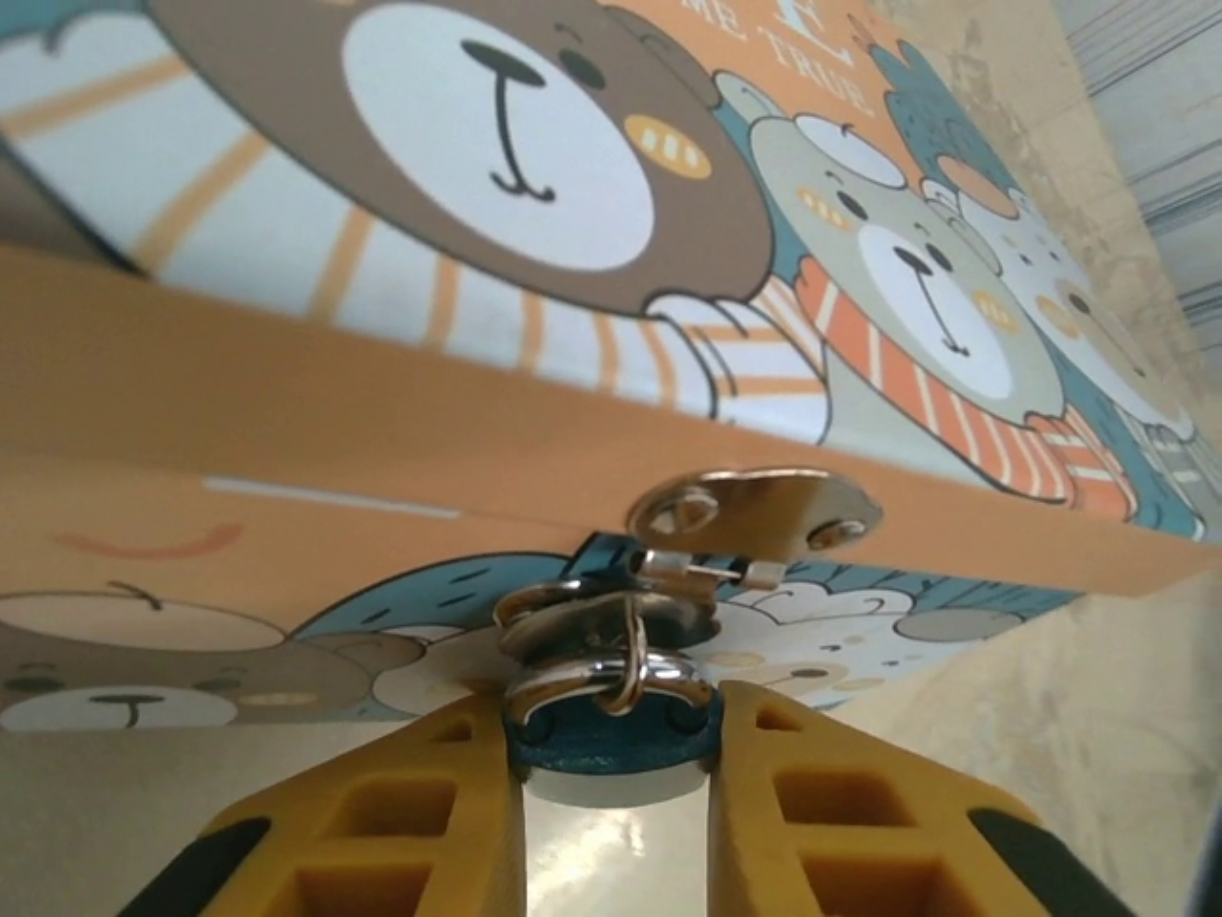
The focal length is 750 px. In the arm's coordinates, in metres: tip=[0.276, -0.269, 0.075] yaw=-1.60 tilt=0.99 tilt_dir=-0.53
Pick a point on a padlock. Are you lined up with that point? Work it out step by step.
Padlock: at (615, 751)
Where the gripper would land, going straight down: (609, 725)
Error right in the picture ≈ -0.009 m
Error up in the picture ≈ -0.002 m
Picture right, in the arm's axes = (cos(yaw), sin(yaw)) = (cos(-1.60), sin(-1.60)) = (-0.029, -1.000)
Picture up, in the arm's axes = (-sin(yaw), cos(yaw)) = (1.000, -0.029)
Move = error right · picture right + error up · picture up = -0.009 · (-0.029, -1.000) + (-0.002) · (1.000, -0.029) = (-0.002, 0.009) m
Target = tip + move = (0.276, -0.269) + (-0.002, 0.009) = (0.274, -0.260) m
Distance to move = √((-0.002)² + 0.009²) = 0.009 m
Lined up (within 0.02 m)? 0.009 < 0.02, so yes
